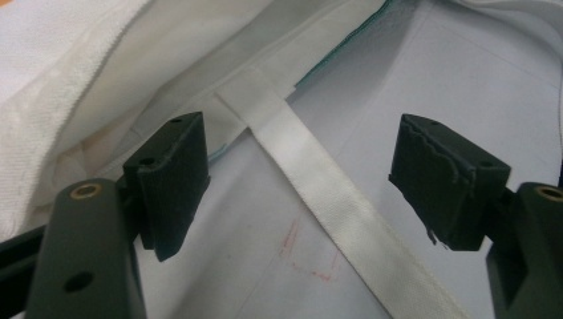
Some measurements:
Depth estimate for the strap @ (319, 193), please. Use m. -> 0.134
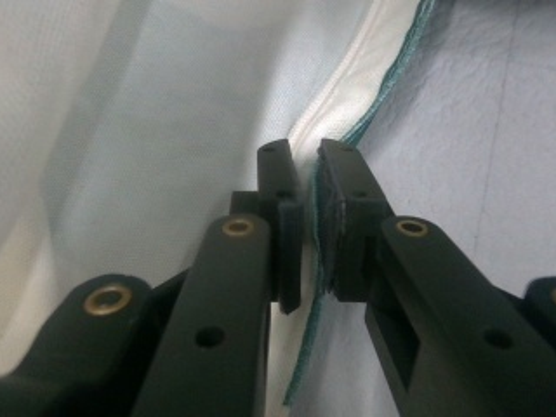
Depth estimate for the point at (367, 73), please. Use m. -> 0.109
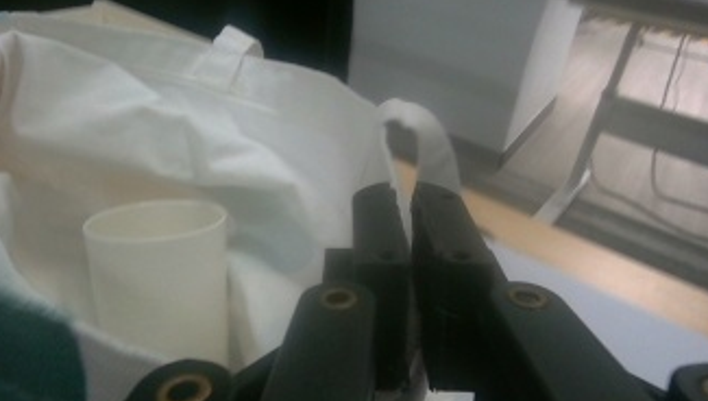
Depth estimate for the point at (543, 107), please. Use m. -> 2.249
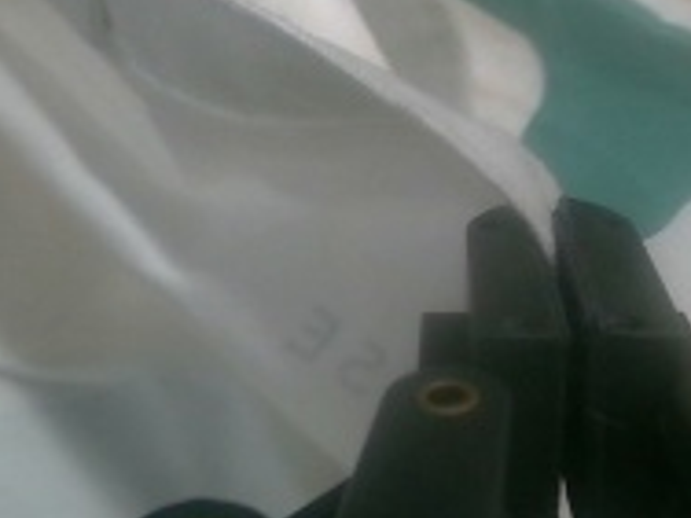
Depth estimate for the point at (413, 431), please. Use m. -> 0.068
